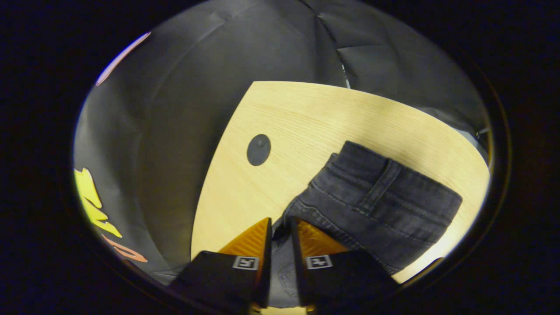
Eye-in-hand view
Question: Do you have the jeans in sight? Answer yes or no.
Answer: Yes

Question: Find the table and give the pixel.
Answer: (306,118)

